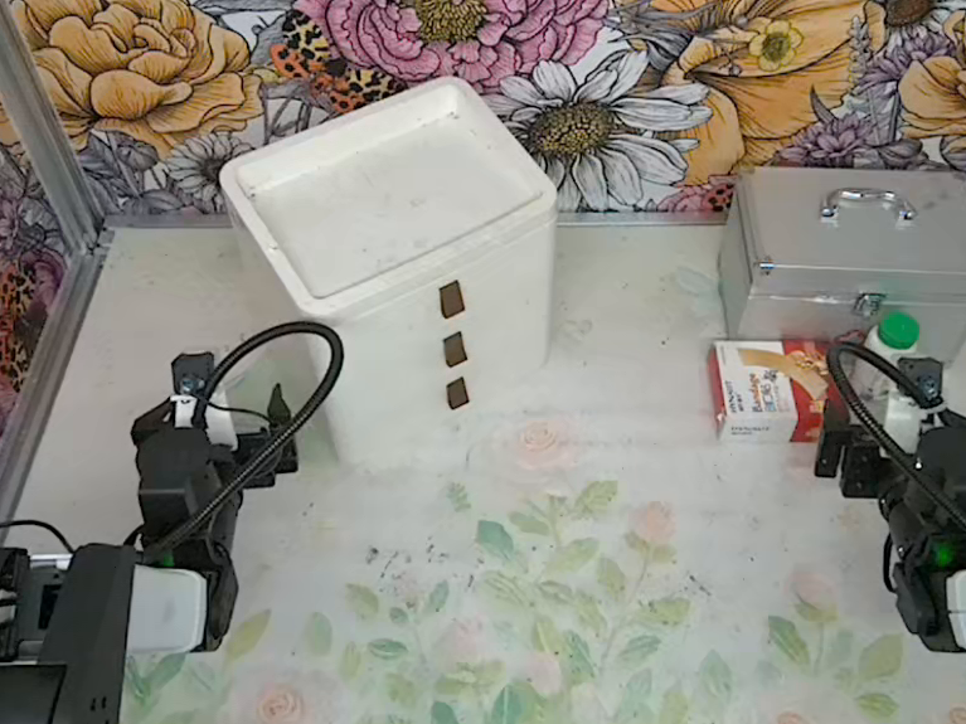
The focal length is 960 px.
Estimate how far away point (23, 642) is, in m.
0.523
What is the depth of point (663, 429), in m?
1.043
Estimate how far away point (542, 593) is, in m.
0.921
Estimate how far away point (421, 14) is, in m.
1.053
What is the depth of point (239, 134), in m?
1.180
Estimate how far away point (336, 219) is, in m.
0.904
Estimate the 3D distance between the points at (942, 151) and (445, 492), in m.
0.758
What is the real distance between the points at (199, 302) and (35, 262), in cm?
20.5
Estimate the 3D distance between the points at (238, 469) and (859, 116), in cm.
82.6
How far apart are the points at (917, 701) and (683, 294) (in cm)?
50.4
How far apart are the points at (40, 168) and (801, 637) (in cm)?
100.9
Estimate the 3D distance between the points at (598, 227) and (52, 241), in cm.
70.5
